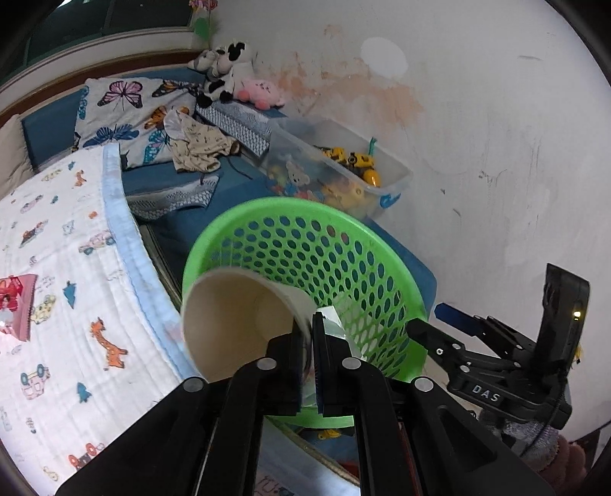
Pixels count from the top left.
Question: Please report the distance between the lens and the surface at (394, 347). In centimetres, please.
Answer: About 27 cm from the camera.

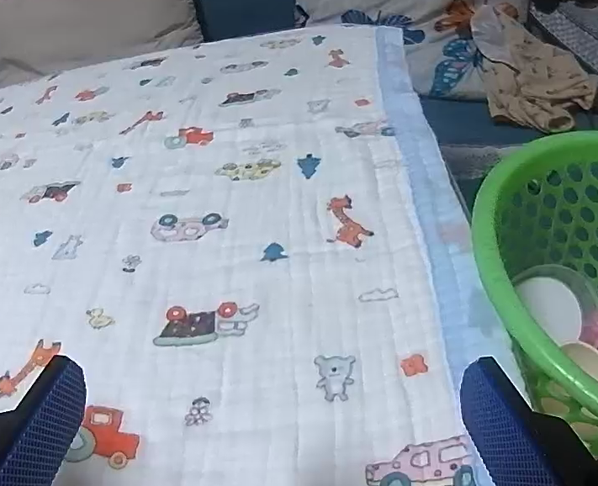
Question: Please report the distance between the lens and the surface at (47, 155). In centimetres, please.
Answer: About 46 cm from the camera.

